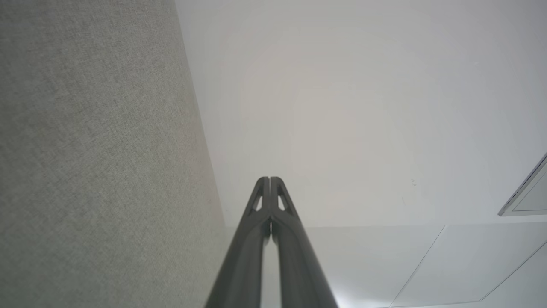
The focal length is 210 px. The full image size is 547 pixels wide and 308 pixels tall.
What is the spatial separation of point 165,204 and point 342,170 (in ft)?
1.341

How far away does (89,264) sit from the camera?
144 millimetres

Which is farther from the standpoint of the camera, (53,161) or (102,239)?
(102,239)

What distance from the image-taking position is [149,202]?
0.217 metres

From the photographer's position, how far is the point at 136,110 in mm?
201

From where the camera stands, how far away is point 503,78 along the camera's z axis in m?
0.390

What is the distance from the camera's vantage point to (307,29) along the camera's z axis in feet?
1.309

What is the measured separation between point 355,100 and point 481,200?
48.0 cm

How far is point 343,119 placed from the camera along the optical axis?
454mm

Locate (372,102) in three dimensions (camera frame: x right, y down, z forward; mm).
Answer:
(205, -127, 433)

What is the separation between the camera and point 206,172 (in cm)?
42.9

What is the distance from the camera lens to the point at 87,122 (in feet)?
0.473

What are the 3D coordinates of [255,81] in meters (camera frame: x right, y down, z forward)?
(-0.039, -0.174, 0.441)

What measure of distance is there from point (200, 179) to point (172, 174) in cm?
11.3

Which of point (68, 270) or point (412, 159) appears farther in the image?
point (412, 159)

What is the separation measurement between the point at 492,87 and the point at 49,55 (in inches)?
25.62

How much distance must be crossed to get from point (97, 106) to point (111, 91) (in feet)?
0.072

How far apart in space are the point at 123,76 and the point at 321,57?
0.347 meters

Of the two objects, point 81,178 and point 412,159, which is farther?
point 412,159

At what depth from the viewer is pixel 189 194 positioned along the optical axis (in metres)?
0.330

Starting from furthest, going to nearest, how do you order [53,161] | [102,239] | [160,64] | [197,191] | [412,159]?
[412,159] > [197,191] > [160,64] > [102,239] > [53,161]

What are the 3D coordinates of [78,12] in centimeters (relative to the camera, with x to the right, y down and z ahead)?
(-13.6, -10.6, 13.5)

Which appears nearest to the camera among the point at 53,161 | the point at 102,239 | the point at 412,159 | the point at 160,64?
the point at 53,161
